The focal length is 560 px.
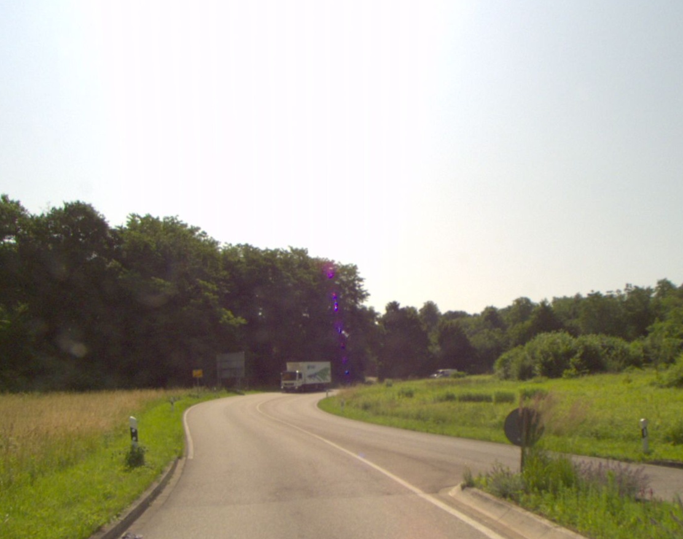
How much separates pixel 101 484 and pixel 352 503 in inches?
170

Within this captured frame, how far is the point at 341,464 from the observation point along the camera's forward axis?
12.6m

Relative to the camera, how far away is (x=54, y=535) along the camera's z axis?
5.66m

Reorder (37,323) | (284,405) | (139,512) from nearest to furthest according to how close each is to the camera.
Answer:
(139,512)
(284,405)
(37,323)

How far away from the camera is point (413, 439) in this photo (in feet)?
63.4

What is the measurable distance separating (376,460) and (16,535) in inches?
347

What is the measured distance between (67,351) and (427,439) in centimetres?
5036

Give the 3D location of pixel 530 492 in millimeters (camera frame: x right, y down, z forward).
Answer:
(2526, 2926, 6943)

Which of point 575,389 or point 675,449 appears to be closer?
point 675,449

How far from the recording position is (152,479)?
363 inches

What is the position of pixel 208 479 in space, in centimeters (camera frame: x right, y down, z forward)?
(-269, 416, 1066)

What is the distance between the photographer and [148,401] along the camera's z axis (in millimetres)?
33578

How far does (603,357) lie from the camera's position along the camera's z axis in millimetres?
45988

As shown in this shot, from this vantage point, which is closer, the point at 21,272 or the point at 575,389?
the point at 575,389

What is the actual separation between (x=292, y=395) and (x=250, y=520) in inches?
2032

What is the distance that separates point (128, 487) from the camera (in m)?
8.50

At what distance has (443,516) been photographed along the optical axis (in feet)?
22.9

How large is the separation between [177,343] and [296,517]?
6318cm

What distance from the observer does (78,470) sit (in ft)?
35.8

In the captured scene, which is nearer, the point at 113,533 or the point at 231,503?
the point at 113,533

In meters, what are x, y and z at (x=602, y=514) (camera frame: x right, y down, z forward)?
(2.65, 2.44, 5.23)

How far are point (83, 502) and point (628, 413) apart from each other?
18.8 metres

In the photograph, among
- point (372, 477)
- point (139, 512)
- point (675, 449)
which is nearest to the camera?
point (139, 512)
